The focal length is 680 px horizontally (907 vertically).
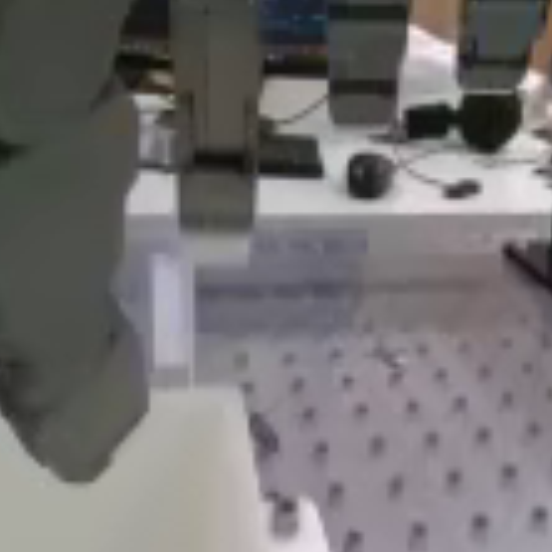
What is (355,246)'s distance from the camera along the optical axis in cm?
50.3

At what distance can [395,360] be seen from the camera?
1.155 feet

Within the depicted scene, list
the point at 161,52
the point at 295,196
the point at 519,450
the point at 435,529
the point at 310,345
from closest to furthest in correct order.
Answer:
the point at 435,529
the point at 519,450
the point at 310,345
the point at 295,196
the point at 161,52

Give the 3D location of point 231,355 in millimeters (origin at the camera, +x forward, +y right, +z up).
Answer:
(352, -22, -31)

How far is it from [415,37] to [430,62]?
1.89 inches

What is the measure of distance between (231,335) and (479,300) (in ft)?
0.535

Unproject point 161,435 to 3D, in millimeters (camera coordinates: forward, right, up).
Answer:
(191, -31, -33)

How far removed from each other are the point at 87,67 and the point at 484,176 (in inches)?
39.48

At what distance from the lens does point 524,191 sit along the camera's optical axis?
944 millimetres

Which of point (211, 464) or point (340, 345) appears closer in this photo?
point (211, 464)

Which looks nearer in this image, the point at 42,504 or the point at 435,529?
the point at 42,504

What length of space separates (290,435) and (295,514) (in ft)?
0.165

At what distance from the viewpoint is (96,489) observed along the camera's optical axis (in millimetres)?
193

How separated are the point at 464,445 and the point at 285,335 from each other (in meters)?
0.120

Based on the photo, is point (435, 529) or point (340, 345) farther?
point (340, 345)

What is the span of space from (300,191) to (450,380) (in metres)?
0.566

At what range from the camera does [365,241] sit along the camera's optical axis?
513 millimetres

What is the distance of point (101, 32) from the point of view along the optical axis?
0.069 metres

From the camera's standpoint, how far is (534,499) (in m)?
0.256

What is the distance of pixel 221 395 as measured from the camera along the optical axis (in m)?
0.190

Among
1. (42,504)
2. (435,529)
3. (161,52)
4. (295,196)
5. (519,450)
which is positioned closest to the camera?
(42,504)

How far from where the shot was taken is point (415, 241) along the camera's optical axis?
1.709ft

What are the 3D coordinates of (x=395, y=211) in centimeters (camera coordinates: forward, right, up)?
(83.7, 14.8, 5.9)
